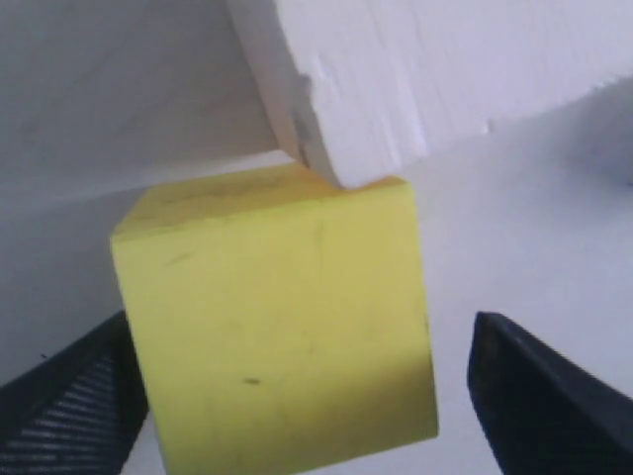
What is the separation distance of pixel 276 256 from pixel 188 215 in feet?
0.06

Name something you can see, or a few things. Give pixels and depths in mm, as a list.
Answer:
- big cube (445,68): 71 mm
- yellow cube (282,317): 95 mm

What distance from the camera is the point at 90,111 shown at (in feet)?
0.45

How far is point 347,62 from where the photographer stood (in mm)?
68

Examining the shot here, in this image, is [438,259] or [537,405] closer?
[537,405]

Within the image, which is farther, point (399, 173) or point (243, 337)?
point (399, 173)

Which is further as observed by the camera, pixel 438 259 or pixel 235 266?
pixel 438 259

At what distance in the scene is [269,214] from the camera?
0.299ft

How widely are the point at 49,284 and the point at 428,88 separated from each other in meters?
0.12

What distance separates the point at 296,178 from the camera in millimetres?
121

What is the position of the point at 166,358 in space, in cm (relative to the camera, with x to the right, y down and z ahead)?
(-2.8, 2.7, 9.3)

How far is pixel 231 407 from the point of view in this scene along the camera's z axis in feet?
0.32

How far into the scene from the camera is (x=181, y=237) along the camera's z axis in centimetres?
8.9

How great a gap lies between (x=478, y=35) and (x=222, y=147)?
0.09 metres

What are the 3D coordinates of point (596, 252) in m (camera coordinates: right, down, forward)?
(0.103, 0.014, 0.179)

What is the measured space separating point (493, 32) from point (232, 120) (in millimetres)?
89

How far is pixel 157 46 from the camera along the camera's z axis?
0.14 metres

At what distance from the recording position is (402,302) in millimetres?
100
